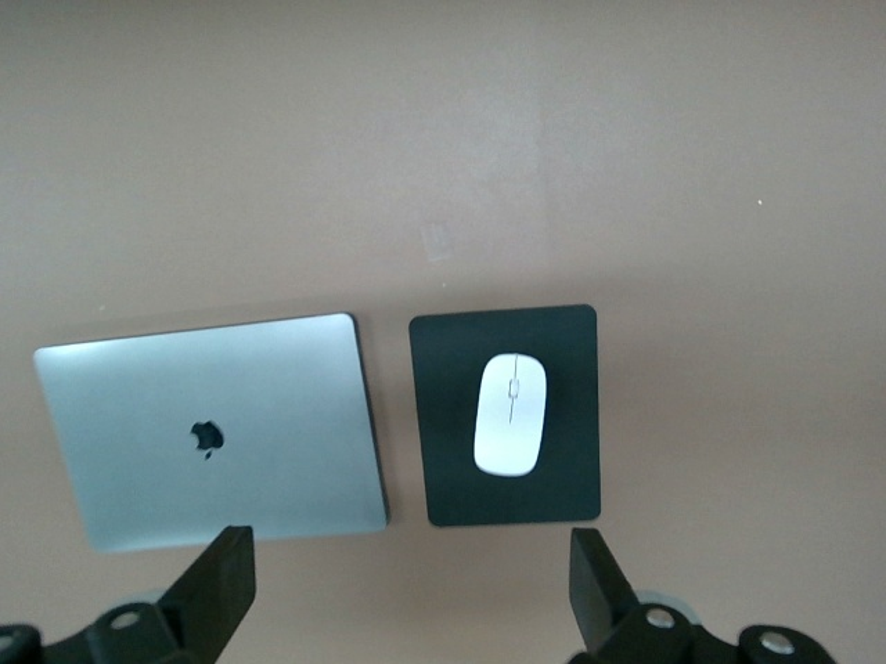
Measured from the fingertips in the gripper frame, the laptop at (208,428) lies 21.1 cm to the left, 5.0 cm down and 32.5 cm forward.
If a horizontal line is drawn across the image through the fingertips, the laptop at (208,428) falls above it.
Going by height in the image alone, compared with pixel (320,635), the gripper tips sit higher.
